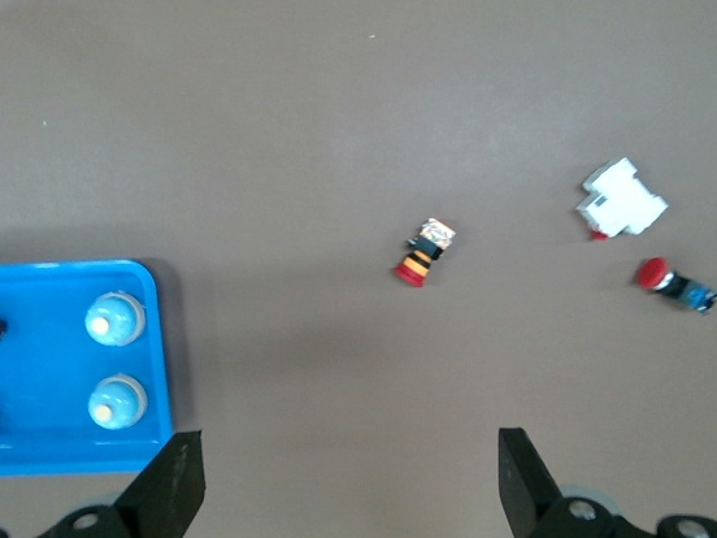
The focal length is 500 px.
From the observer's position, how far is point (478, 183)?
0.576 meters

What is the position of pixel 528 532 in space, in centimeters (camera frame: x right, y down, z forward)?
(4.0, 6.2, 11.7)

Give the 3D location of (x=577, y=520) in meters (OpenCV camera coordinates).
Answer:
(0.044, 0.051, 0.100)

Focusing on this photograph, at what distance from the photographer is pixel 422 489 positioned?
0.638 metres

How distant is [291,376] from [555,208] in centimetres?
37.6

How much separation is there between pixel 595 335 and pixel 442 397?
19.8 centimetres

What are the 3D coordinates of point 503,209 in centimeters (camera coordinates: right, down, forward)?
(16.9, -6.9, 57.7)

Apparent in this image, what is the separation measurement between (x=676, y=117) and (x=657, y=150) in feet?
0.133

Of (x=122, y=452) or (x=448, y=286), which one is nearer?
(x=448, y=286)

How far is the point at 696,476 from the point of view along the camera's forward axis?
60.1 cm

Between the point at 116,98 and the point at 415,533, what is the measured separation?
653 mm

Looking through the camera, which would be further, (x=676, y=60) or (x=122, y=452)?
(x=122, y=452)

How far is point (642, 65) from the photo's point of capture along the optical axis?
53.8cm

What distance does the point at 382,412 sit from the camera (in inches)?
24.73

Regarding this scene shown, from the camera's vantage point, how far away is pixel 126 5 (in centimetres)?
58.5

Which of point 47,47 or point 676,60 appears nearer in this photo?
point 676,60

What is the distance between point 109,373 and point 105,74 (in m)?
0.367

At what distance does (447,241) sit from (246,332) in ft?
0.887

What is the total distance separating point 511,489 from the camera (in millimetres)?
134

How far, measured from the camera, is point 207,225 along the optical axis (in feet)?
2.014

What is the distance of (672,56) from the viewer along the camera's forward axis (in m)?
0.534
